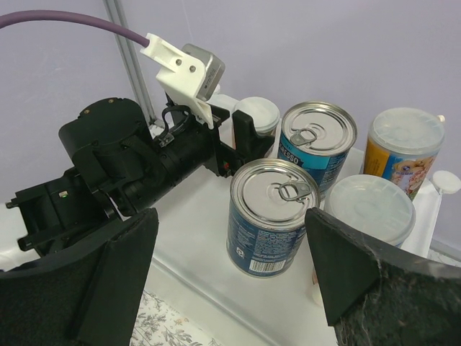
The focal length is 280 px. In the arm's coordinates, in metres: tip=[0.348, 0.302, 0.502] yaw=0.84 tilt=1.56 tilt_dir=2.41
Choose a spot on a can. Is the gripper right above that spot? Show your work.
Can: at (272, 192)
Spot straight below the gripper: (236, 307)
Offset right in the picture: about 0.037 m
Offset up in the picture: about 0.080 m
Picture right, in the arm's axes = (cos(yaw), sin(yaw)) = (cos(0.84), sin(0.84)) = (0.667, 0.745)
Picture up, in the arm's axes = (-sin(yaw), cos(yaw)) = (-0.745, 0.667)
Move = offset right * picture right + offset up * picture up = 0.037 * (0.667, 0.745) + 0.080 * (-0.745, 0.667) = (-0.035, 0.081) m
Goal = tip + move = (0.348, 0.302) + (-0.035, 0.081) = (0.313, 0.383) m
Length of the move = sqrt((-0.035)^2 + 0.081^2) = 0.088 m
Lined up (within 0.02 m)? 0.088 >= 0.02, so no
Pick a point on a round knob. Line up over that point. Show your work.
Round knob: at (445, 182)
Spot straight below the gripper: (236, 307)
Offset right in the picture: about 0.286 m
Offset up in the picture: about 0.156 m
Picture right, in the arm's axes = (cos(yaw), sin(yaw)) = (cos(0.84), sin(0.84)) = (0.667, 0.745)
Picture up, in the arm's axes = (-sin(yaw), cos(yaw)) = (-0.745, 0.667)
Move = offset right * picture right + offset up * picture up = 0.286 * (0.667, 0.745) + 0.156 * (-0.745, 0.667) = (0.075, 0.317) m
Goal = tip + move = (0.348, 0.302) + (0.075, 0.317) = (0.423, 0.619) m
Length of the move = sqrt(0.075^2 + 0.317^2) = 0.326 m
Lined up already (within 0.02 m)? 0.326 >= 0.02, so no
